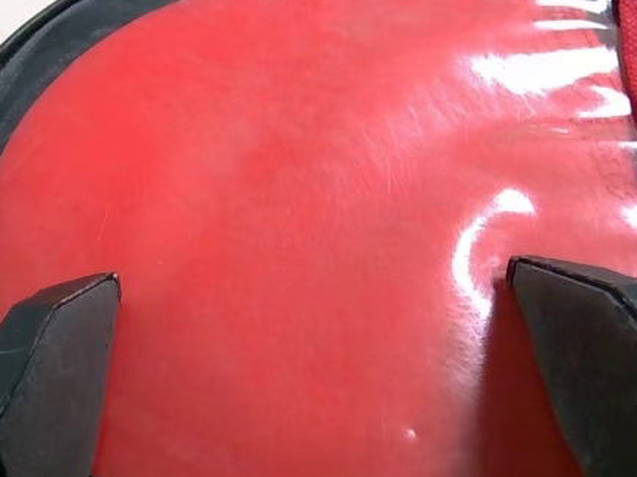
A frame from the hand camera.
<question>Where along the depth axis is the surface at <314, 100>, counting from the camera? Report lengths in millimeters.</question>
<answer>130 mm.</answer>
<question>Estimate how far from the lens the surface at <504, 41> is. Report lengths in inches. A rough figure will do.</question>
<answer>6 in.</answer>
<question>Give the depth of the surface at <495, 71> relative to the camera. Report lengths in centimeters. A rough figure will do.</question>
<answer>14 cm.</answer>
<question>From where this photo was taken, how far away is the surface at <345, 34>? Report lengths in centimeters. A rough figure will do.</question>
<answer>14 cm.</answer>
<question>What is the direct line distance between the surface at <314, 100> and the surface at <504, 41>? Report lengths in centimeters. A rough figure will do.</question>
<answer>5 cm.</answer>
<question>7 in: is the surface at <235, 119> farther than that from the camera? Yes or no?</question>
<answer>No.</answer>
